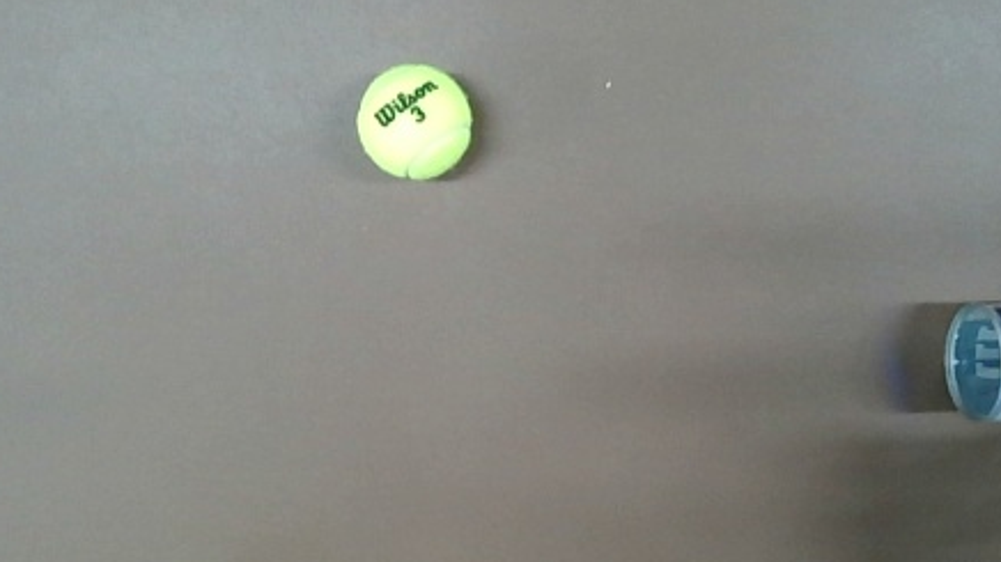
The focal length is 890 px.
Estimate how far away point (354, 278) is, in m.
0.600
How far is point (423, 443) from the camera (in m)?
0.624
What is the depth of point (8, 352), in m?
0.619
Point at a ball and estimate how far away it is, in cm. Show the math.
Location: (414, 120)
Edges: (357, 121), (471, 121)
Span in pixels = 471 − 357 = 114 px
Physical span ≈ 6.8 cm
Distance = focal length × physical span / span in pixels = 890 × 6.8 / 114 = 53.1 cm
